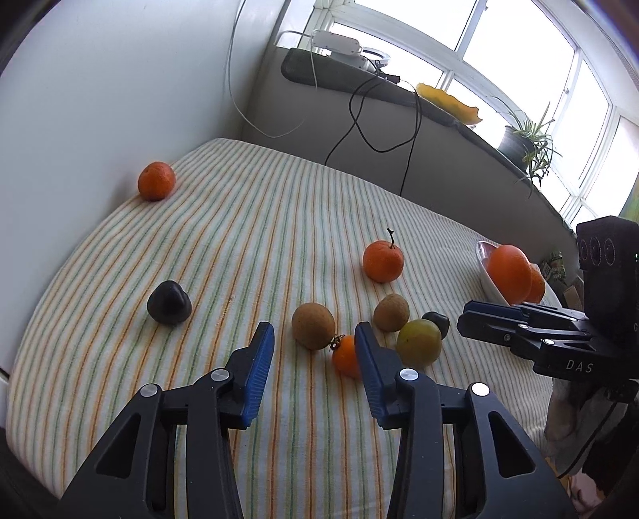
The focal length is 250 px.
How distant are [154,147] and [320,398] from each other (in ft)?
0.923

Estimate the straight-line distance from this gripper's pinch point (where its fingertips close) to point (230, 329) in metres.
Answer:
0.048

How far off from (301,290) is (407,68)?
4.506ft

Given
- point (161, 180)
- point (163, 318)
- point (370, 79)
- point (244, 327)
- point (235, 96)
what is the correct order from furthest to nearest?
point (370, 79)
point (235, 96)
point (161, 180)
point (244, 327)
point (163, 318)

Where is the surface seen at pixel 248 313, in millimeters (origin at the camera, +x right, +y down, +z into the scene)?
(-40, 29, 144)

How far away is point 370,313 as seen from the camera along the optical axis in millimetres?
177

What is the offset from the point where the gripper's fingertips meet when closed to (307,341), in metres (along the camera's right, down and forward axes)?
(-0.004, 0.008, 0.003)

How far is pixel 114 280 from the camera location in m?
0.121

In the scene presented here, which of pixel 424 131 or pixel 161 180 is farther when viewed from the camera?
pixel 424 131

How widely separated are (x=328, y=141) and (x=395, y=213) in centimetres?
29.4

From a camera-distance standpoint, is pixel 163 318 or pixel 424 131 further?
pixel 424 131

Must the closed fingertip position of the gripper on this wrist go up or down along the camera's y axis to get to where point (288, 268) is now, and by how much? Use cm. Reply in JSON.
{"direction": "up", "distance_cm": 3.2}

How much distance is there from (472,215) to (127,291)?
0.783 metres

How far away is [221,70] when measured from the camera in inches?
10.22

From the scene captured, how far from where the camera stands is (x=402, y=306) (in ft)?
0.527

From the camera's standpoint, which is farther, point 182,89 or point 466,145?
point 466,145

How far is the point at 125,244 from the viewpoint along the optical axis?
142 mm

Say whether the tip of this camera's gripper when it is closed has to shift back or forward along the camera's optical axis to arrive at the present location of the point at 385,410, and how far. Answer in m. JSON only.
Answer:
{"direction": "back", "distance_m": 0.066}

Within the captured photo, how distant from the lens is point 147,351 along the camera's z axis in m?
0.102

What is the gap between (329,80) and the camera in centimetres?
41.5

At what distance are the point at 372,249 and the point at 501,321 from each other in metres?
0.121

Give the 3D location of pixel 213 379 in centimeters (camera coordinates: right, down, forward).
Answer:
(-3.5, 4.0, 7.4)

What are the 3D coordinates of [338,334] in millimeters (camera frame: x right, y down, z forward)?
(15, 45, 156)

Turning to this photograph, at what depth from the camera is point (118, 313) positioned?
0.355 ft

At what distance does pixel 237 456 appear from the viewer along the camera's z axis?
8.3 centimetres

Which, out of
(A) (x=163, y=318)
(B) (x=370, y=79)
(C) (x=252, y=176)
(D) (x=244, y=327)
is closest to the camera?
(A) (x=163, y=318)

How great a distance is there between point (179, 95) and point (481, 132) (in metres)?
1.510
